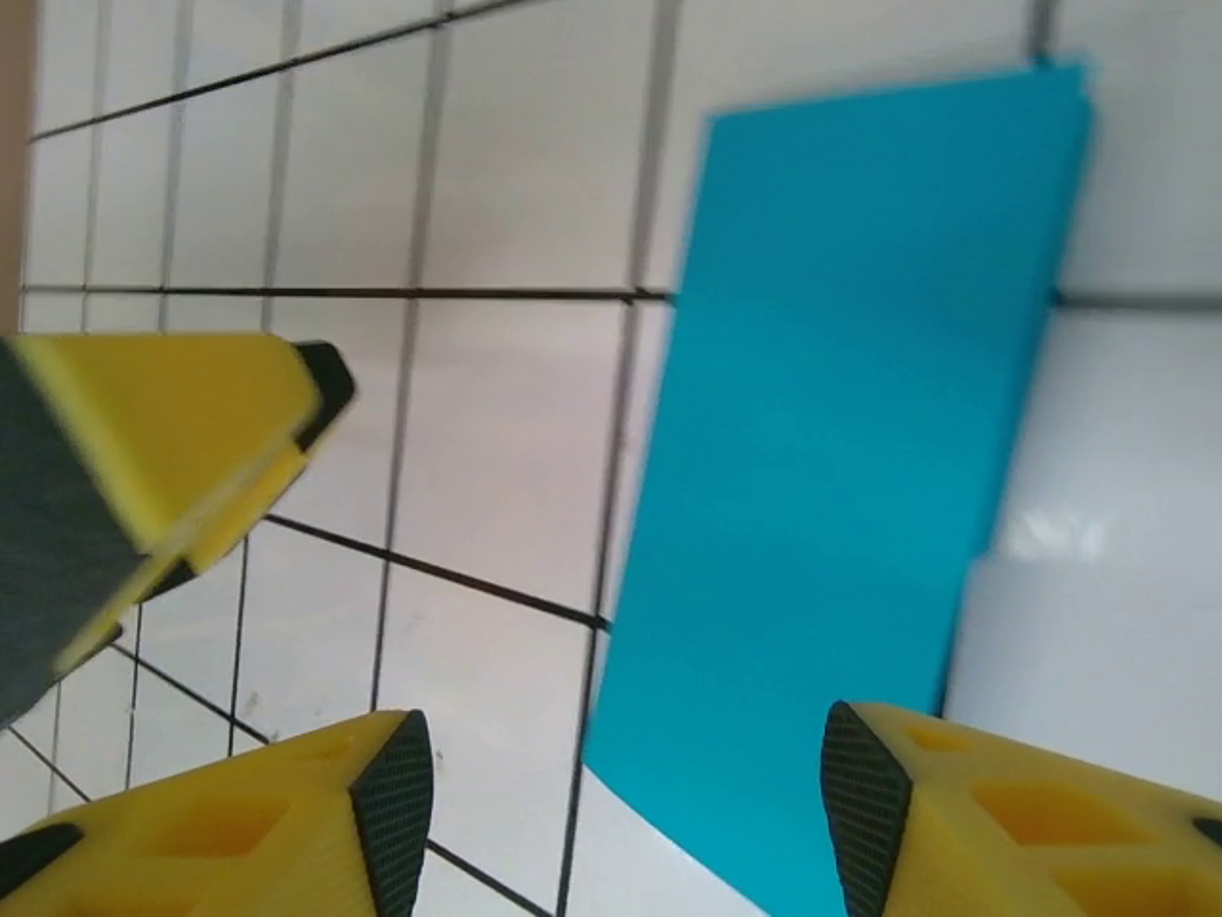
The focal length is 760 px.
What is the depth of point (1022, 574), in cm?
16.6
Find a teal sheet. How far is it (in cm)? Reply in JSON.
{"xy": [881, 230], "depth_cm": 17.1}
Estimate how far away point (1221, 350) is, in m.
0.147
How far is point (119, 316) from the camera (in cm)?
42.7
